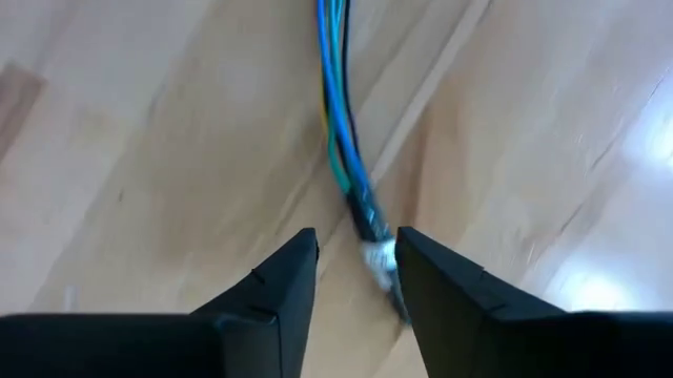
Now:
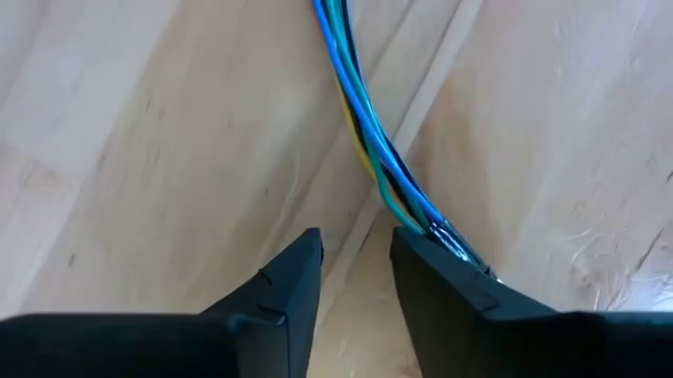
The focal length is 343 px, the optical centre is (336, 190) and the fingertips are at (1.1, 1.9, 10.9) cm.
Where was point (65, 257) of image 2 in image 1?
[115, 195]
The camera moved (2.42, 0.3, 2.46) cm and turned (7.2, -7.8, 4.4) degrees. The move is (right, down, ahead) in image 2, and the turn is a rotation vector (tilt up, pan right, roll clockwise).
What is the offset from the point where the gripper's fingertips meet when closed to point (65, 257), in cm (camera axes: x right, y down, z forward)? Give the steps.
In image 1: (115, 195)
Lens distortion: small
With the camera's turn undone = (115, 195) rotated by (-7.2, 7.8, -4.4) degrees = (176, 251)
Shift in x = 176 - 65 = 111 px
Pixels from centre = 176 - 336 = -160 px
Depth = (focal length · move right - pixels from centre · move ahead) / shift = (343 · 2.42 - (-160) · 2.46) / 111 = (830.06 - (-393.6)) / 111 = 1223.66 / 111 = 11.0 cm
Right of the camera = (x - centre x) · depth / focal length = (65 - 336) · 11.0 / 343 = -8.7 cm
Down from the camera = (y - centre y) · depth / focal length = (257 - 190) · 11.0 / 343 = 2.1 cm
Offset = (right, down, depth) - fingertips = (-8.7, 2.1, 11.0) - (1.1, 1.9, 10.9) = (-9.8, 0.2, 0.1) cm
Would closing now pinch that exact spot? no
